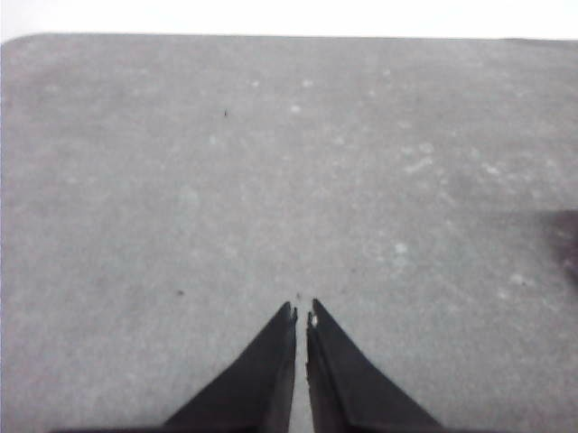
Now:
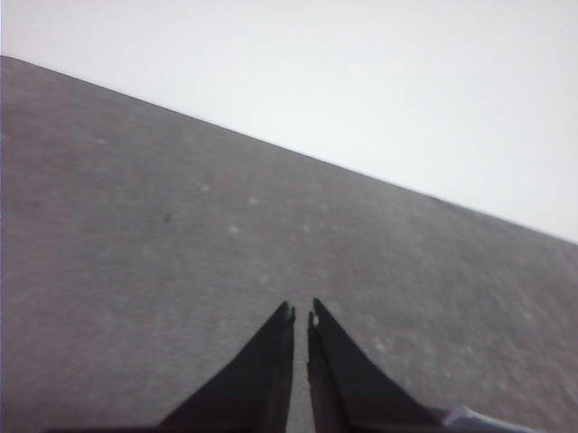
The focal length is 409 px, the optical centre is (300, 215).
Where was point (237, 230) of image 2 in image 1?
[298, 109]
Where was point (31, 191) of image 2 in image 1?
[91, 119]
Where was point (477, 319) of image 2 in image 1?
out of view
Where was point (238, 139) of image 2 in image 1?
[276, 40]
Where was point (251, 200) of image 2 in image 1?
[305, 83]
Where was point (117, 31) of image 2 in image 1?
out of view
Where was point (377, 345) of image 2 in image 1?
[487, 170]
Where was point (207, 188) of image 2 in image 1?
[256, 83]
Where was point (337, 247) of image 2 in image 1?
[411, 100]
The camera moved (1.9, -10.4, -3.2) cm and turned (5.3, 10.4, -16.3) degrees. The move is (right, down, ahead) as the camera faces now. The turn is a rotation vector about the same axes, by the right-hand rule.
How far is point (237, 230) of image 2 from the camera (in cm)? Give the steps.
In image 1: (298, 109)
Lens distortion: small
Corrected for the turn = (298, 109) rotated by (-5.3, -10.4, 16.3) degrees = (249, 140)
Shift in y = 140 - 230 = -90 px
Pixels from centre = 140 - 215 = -75 px
Depth = (focal length × move down - pixels from centre × move ahead) / shift = (409 × (-10.4) - (-75) × (-3.2)) / (-90) = (-4253.6 - 240) / (-90) = -4493.6 / (-90) = 49.9 cm
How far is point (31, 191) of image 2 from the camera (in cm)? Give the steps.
In image 1: (91, 119)
Lens distortion: small
Corrected for the turn = (91, 119) rotated by (-5.3, -10.4, 16.3) degrees = (30, 79)
Shift in y = 79 - 191 = -112 px
Pixels from centre = 79 - 215 = -136 px
Depth = (focal length × move down - pixels from centre × move ahead) / shift = (409 × (-10.4) - (-136) × (-3.2)) / (-112) = (-4253.6 - 435.2) / (-112) = -4688.8 / (-112) = 41.9 cm
